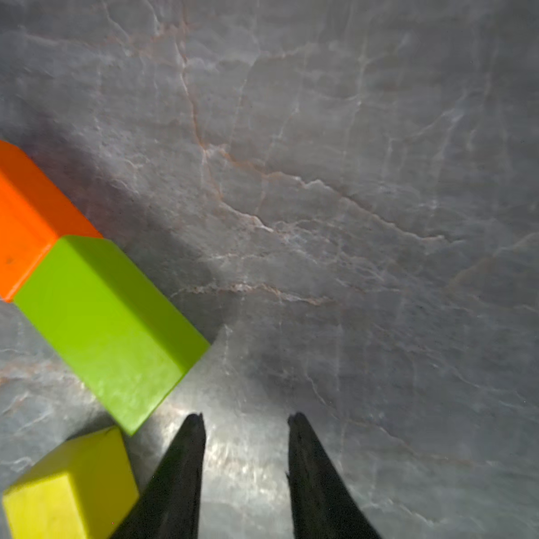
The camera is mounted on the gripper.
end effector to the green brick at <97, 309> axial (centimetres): 1.9
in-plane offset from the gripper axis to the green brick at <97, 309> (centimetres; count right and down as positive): [-4.7, -3.1]
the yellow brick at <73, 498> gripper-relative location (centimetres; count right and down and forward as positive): [-5.6, +2.2, -0.6]
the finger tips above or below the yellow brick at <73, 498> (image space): above
